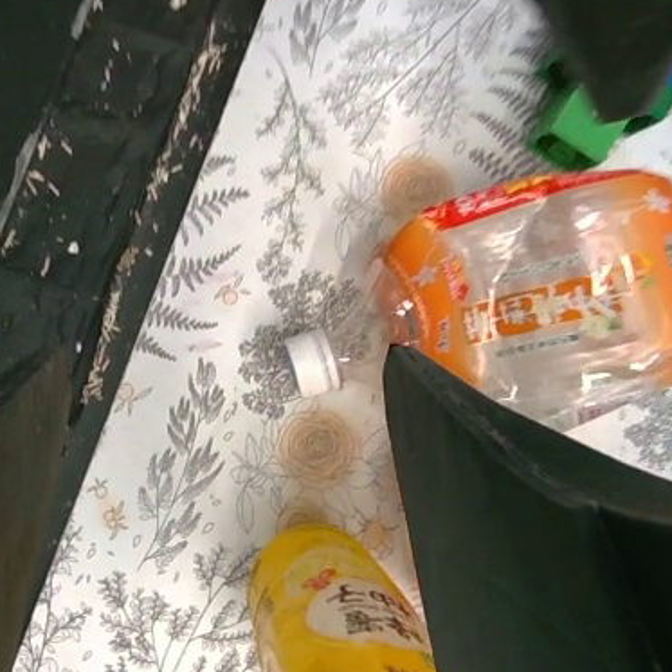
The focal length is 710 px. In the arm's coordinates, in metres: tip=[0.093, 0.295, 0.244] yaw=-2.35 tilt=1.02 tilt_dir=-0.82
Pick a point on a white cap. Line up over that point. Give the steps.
White cap: pixel (310, 350)
Going straight down, the gripper lands at: (202, 367)
Error right in the picture ≈ 0.048 m
Error up in the picture ≈ 0.008 m
Picture right, in the arm's axes = (cos(yaw), sin(yaw)) = (cos(-2.35), sin(-2.35)) = (-0.703, -0.711)
Picture up, in the arm's axes = (-sin(yaw), cos(yaw)) = (0.711, -0.703)
Move = error right × picture right + error up × picture up = 0.048 × (-0.703, -0.711) + 0.008 × (0.711, -0.703) = (-0.028, -0.040) m
Target = tip + move = (0.093, 0.295) + (-0.028, -0.040) = (0.065, 0.255) m
Length of the move = √((-0.028)² + (-0.040)²) = 0.049 m
Already lined up (within 0.02 m)? 0.049 ≥ 0.02, so no
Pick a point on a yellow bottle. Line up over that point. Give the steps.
Yellow bottle: pixel (337, 629)
Going straight down, the gripper lands at: (202, 367)
Error right in the picture ≈ 0.044 m
Error up in the picture ≈ -0.090 m
Picture right, in the arm's axes = (cos(yaw), sin(yaw)) = (cos(-2.35), sin(-2.35)) = (-0.703, -0.711)
Picture up, in the arm's axes = (-sin(yaw), cos(yaw)) = (0.711, -0.703)
Move = error right × picture right + error up × picture up = 0.044 × (-0.703, -0.711) + (-0.090) × (0.711, -0.703) = (-0.095, 0.032) m
Target = tip + move = (0.093, 0.295) + (-0.095, 0.032) = (-0.002, 0.327) m
Length of the move = √((-0.095)² + 0.032²) = 0.100 m
Already lined up (within 0.02 m)? 0.100 ≥ 0.02, so no
